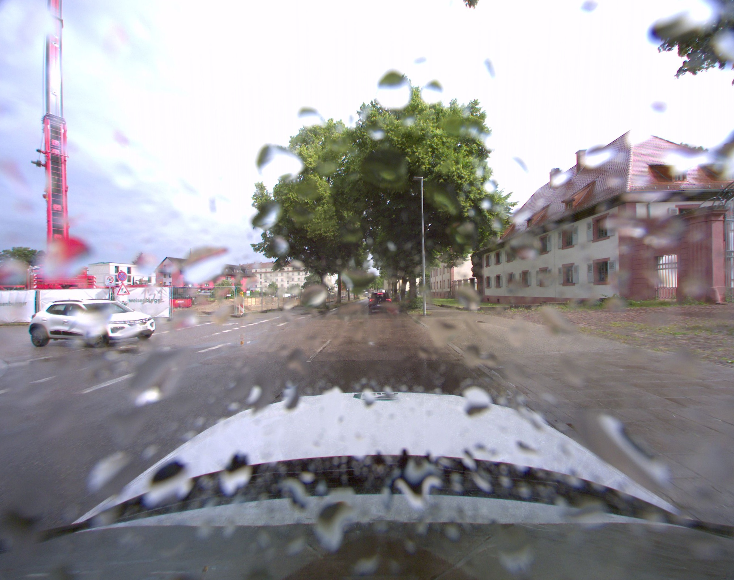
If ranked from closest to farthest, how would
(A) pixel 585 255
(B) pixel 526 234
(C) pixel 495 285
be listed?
1. (A) pixel 585 255
2. (B) pixel 526 234
3. (C) pixel 495 285

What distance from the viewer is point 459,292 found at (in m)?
51.4

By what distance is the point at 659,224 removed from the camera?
14.9 meters

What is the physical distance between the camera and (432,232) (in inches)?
813

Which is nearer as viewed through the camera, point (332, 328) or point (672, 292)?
point (332, 328)

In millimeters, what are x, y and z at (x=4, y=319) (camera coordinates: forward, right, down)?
(15350, -20575, 1713)

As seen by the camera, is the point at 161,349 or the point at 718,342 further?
the point at 161,349

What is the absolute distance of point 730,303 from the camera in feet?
39.2

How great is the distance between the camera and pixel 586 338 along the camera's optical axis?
23.8 feet

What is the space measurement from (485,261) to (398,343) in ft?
114

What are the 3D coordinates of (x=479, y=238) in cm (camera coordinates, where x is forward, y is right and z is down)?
(2314, 905, -418)

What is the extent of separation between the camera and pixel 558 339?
7514 mm

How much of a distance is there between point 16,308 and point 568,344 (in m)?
26.2

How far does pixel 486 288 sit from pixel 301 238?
2688 centimetres

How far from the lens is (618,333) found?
763cm

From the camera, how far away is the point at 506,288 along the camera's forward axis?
3265 centimetres

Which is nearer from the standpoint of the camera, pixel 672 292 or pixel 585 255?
pixel 672 292

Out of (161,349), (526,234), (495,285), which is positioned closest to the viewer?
(161,349)

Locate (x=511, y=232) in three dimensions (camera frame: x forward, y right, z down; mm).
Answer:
(33388, 16900, -6739)

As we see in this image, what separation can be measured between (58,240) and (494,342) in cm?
3338

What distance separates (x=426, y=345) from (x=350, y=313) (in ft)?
43.3

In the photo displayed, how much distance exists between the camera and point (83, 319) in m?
8.87

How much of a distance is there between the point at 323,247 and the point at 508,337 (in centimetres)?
1994
